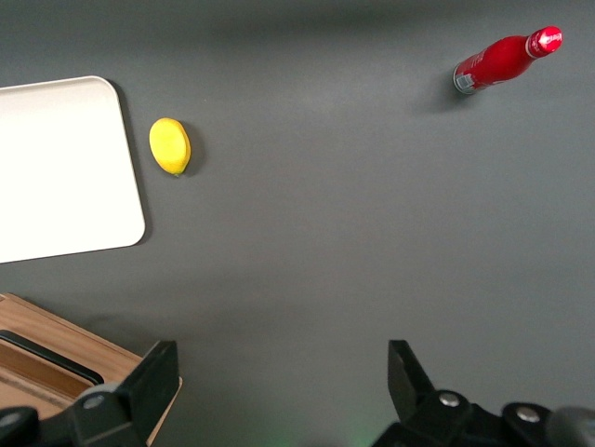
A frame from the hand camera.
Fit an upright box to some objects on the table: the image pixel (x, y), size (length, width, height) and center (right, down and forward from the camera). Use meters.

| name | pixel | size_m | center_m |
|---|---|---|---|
| red bottle | [508, 58] | [0.045, 0.045, 0.185] | [0.260, -0.209, 0.473] |

